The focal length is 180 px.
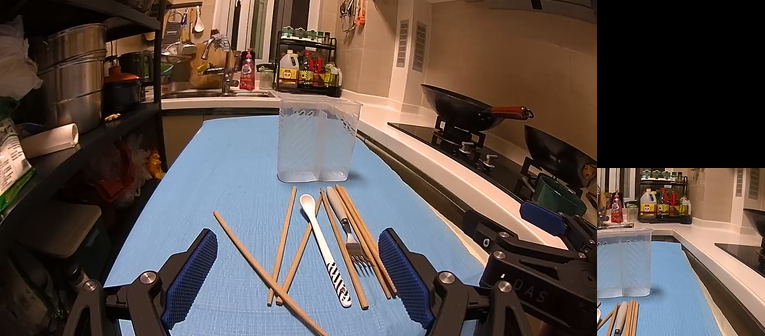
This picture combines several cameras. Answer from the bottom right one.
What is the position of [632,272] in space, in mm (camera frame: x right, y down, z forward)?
(-111, 46, 408)

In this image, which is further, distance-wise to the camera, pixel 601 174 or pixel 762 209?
pixel 601 174

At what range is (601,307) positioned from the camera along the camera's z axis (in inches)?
14.25

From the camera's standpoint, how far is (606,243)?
14.80 inches

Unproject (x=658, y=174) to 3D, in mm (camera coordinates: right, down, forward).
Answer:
(-177, -660, 1444)

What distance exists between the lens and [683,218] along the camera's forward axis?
148.0 centimetres

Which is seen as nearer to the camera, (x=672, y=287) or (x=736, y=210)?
(x=672, y=287)

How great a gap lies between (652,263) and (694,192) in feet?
3.066

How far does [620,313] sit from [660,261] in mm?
346

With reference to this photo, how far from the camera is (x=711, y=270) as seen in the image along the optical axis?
22.00 inches

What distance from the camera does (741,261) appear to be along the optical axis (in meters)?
0.568

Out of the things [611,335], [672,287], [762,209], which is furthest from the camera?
[762,209]

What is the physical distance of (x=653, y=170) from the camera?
162.7cm

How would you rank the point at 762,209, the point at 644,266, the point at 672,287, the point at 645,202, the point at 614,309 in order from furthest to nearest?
the point at 645,202 > the point at 762,209 > the point at 672,287 > the point at 644,266 > the point at 614,309

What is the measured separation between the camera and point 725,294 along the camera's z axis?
0.509m

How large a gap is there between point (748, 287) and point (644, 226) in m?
1.004

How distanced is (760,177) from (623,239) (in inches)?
44.00

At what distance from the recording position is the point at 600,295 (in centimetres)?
39.8

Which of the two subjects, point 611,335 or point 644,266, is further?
point 644,266

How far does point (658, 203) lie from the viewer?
1469 mm

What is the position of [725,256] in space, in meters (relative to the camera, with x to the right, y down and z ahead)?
(0.147, 0.013, 0.608)

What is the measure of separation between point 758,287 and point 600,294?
0.369 m

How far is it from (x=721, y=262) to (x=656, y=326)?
295 millimetres
